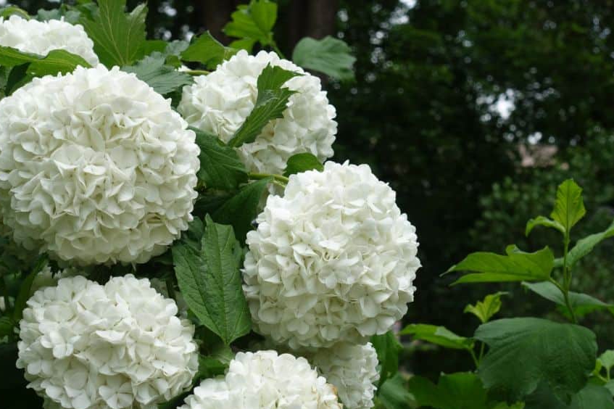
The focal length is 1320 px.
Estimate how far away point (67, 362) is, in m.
0.64
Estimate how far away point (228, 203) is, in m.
0.72
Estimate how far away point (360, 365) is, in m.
0.72
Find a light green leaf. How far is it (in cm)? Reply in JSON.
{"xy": [214, 282], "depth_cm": 66.8}
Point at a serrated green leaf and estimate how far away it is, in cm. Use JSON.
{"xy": [536, 356], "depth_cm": 80.1}
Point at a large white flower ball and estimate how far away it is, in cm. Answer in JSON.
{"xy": [92, 168], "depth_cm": 65.2}
